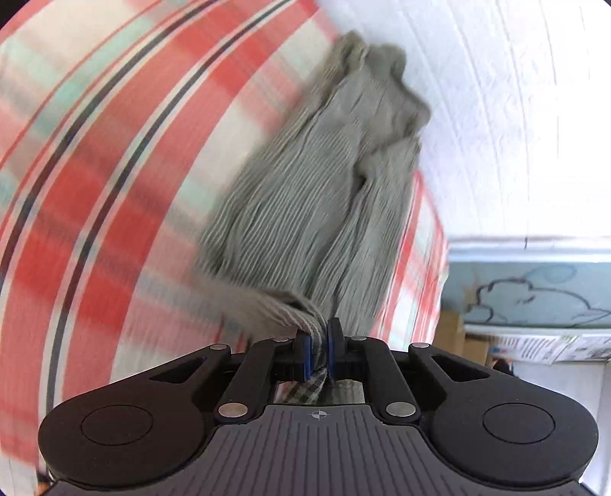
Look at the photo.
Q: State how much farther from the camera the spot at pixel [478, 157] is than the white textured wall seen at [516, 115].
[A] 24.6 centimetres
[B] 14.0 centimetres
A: [B] 14.0 centimetres
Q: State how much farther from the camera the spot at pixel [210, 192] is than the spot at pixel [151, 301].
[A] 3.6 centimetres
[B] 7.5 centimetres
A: [A] 3.6 centimetres
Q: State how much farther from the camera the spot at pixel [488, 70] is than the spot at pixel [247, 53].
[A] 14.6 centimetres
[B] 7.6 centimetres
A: [A] 14.6 centimetres
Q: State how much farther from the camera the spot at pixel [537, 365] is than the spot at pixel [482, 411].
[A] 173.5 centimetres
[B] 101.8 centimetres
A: [A] 173.5 centimetres
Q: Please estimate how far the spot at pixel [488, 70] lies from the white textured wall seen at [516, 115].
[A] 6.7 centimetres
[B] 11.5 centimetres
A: [B] 11.5 centimetres
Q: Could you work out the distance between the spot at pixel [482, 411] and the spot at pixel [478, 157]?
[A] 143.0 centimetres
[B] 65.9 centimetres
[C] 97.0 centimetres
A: [B] 65.9 centimetres
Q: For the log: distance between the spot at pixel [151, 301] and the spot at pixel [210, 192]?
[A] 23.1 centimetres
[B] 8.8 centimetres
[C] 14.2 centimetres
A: [B] 8.8 centimetres
